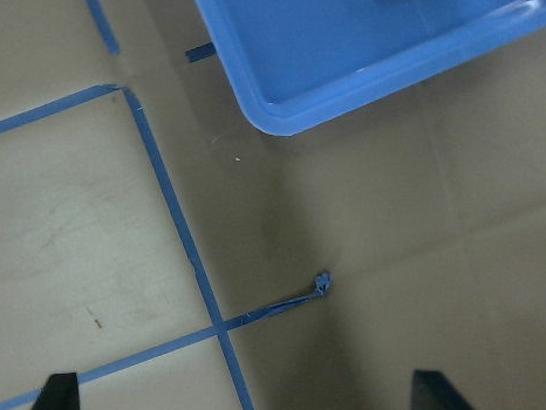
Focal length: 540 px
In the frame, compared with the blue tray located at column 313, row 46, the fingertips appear lower.
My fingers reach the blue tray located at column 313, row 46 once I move 0.078 m to the right, 0.139 m up and 0.326 m forward.
